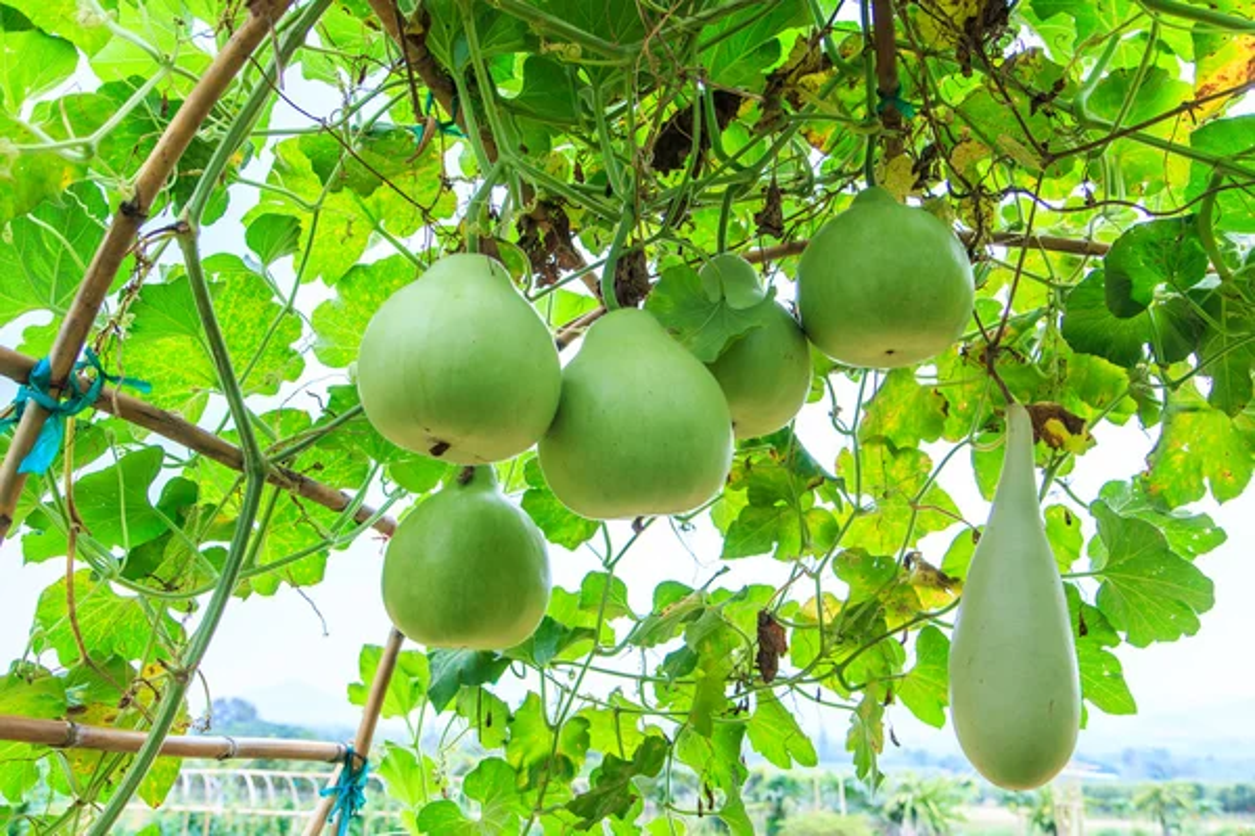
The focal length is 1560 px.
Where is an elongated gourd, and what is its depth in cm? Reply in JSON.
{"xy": [1013, 638], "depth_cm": 130.6}
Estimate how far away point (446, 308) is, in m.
1.150
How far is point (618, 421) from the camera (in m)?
1.173
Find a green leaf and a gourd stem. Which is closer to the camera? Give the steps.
Green leaf: at (187, 347), depth ≈ 169.9 cm
Gourd stem: at (615, 256), depth ≈ 129.3 cm
Comparison: 129.3 < 169.9
Closer: gourd stem
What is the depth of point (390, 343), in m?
1.146
